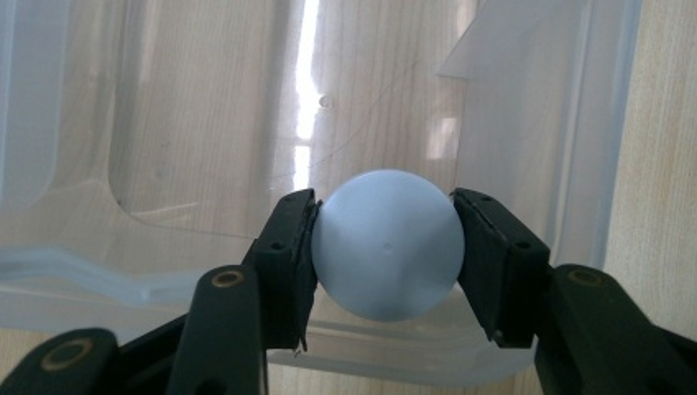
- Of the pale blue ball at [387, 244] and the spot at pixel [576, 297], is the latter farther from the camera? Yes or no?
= No
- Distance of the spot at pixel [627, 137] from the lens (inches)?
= 6.8
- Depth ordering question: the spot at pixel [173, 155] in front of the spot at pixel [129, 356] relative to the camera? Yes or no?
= No
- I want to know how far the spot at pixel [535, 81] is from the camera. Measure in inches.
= 6.9
